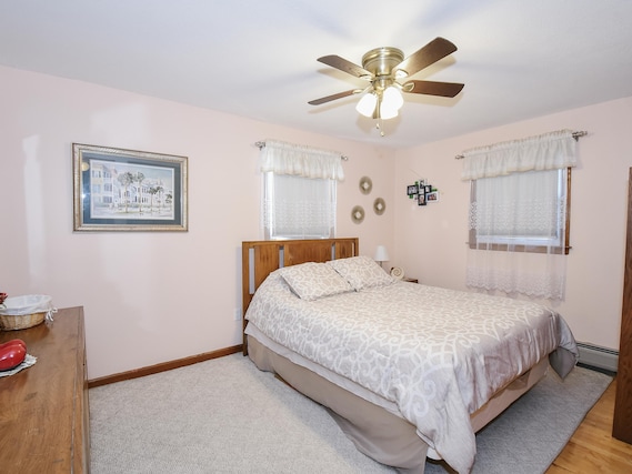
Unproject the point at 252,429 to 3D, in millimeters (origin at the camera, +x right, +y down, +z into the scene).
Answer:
(-409, 1246, 2077)

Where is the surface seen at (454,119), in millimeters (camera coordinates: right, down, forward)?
(1402, -1187, 3209)

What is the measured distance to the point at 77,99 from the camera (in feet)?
7.99

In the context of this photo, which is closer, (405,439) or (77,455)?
(77,455)

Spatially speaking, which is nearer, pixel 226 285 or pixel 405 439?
pixel 405 439

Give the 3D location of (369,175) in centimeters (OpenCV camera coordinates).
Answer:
(71, -82, 426)

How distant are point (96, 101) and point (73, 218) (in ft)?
3.01

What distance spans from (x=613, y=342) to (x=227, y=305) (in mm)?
3542

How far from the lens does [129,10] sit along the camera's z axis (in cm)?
162

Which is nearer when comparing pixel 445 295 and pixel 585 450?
pixel 585 450

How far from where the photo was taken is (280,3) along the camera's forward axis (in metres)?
1.56

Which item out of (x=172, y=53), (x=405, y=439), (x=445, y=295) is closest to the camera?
(x=405, y=439)

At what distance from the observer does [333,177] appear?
3.79 meters

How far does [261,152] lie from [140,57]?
140 centimetres

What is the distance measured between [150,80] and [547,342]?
11.3ft

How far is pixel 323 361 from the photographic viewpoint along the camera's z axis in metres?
2.09

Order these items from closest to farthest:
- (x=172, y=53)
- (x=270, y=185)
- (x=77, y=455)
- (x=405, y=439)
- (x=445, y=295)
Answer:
(x=77, y=455), (x=405, y=439), (x=172, y=53), (x=445, y=295), (x=270, y=185)

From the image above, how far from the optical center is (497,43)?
1.86m

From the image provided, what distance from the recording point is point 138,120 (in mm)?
2677

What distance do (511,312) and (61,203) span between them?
3358mm

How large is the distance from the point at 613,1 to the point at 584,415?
2.51 m

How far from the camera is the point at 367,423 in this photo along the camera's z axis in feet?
6.09

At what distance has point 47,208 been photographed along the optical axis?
2.36 meters
